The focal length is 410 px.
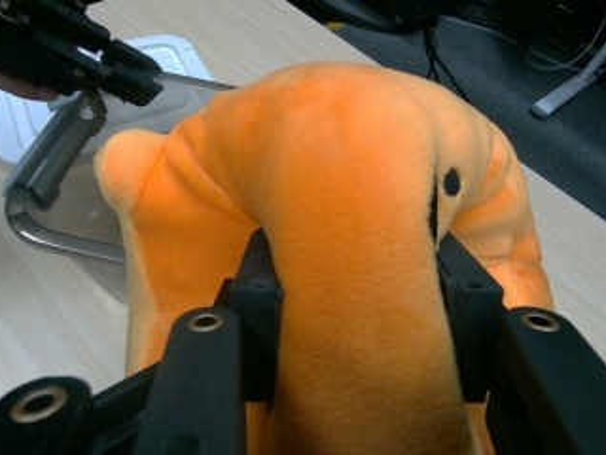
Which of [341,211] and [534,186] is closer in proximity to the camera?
[341,211]

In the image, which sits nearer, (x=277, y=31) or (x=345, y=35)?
(x=277, y=31)

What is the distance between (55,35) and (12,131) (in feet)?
0.63

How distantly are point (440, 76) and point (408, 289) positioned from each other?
69.94 inches

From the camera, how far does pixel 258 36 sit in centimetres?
58.0

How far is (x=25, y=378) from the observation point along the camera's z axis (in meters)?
0.31

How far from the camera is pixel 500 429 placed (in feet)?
0.22

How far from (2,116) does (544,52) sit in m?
2.02

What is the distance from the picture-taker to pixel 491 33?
187.8cm

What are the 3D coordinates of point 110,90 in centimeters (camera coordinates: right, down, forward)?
(-14.1, -10.1, 30.4)

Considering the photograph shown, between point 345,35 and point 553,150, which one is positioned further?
point 345,35

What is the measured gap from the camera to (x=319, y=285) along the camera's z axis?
7.2cm

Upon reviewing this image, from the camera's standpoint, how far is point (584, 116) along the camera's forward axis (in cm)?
163.9

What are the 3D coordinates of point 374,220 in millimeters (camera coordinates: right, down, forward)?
(12, -1, 70)

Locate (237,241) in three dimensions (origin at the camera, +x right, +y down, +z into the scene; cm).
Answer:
(-1.5, 0.3, 9.8)

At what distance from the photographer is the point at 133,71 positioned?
1.019ft

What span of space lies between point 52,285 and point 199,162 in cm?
32.8

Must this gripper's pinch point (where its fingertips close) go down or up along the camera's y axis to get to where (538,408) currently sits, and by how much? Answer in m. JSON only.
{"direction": "down", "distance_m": 0.017}

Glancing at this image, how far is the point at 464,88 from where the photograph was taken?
1626 millimetres

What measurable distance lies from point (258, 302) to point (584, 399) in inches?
1.94

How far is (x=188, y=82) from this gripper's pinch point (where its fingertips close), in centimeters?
26.2

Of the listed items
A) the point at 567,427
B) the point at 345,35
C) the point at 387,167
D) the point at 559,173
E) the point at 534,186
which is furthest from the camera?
the point at 345,35

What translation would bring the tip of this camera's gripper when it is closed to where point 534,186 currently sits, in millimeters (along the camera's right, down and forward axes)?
(272, -56, 382)

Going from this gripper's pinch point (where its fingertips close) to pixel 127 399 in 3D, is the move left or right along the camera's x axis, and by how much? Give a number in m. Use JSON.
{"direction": "left", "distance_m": 0.038}

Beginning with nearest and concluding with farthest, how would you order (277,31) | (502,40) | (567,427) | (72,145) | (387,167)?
(567,427), (387,167), (72,145), (277,31), (502,40)

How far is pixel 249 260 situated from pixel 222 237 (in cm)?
1.8

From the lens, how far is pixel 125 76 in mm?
300
